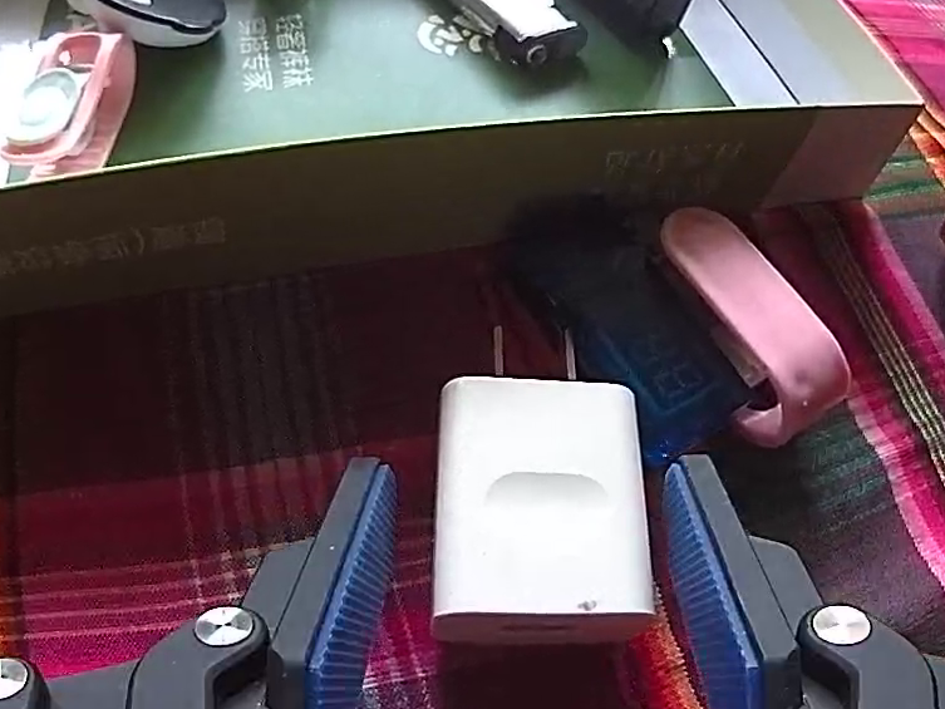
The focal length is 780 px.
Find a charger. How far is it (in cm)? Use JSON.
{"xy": [542, 543], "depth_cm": 10.8}
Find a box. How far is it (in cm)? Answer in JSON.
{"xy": [236, 165], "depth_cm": 12.0}
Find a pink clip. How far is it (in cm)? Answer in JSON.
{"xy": [773, 334], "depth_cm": 13.5}
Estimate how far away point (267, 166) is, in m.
0.123
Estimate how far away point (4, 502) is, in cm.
11.2
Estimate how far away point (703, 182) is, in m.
0.167
